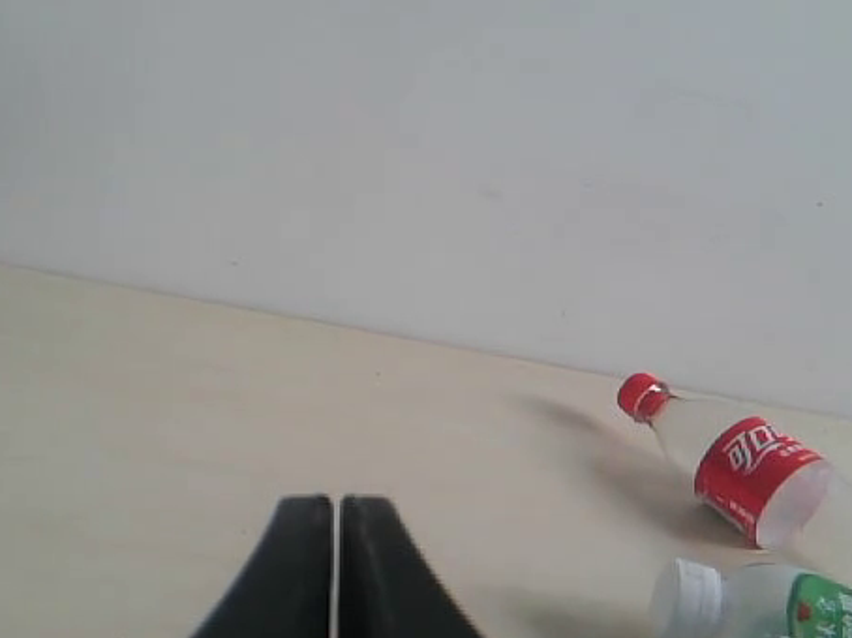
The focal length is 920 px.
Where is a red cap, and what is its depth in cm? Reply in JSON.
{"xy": [642, 396], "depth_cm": 61.5}
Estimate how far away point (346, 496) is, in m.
0.50
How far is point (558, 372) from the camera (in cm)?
71.3
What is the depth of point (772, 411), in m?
0.73
